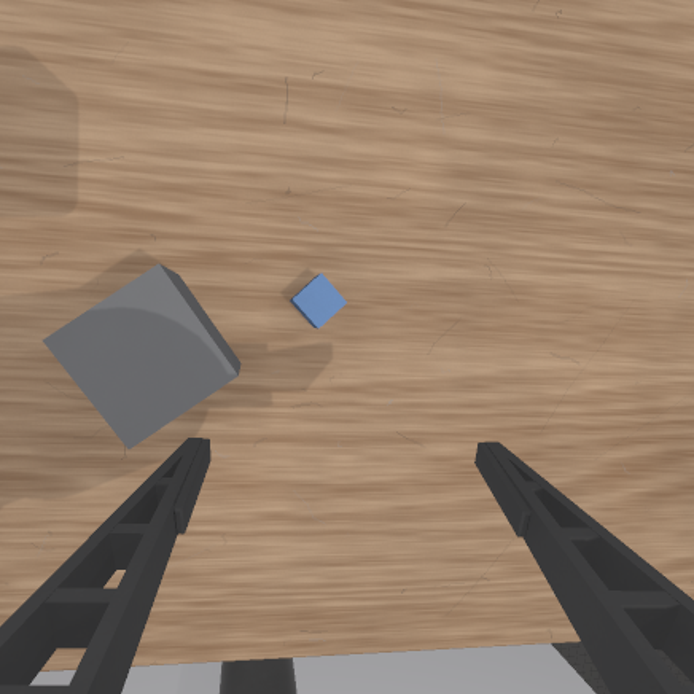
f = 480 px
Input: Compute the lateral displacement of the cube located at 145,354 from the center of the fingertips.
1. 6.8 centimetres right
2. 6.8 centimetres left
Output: 2. 6.8 centimetres left
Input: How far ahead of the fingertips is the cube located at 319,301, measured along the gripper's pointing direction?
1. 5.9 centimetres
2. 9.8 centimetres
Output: 2. 9.8 centimetres
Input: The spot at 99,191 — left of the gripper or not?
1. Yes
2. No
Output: 1. Yes
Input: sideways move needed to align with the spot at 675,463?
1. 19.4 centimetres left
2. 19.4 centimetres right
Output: 2. 19.4 centimetres right
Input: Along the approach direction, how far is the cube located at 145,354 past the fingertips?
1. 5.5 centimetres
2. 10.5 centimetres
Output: 1. 5.5 centimetres
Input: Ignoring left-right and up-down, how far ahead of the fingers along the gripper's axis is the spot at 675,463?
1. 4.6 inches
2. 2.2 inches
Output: 1. 4.6 inches
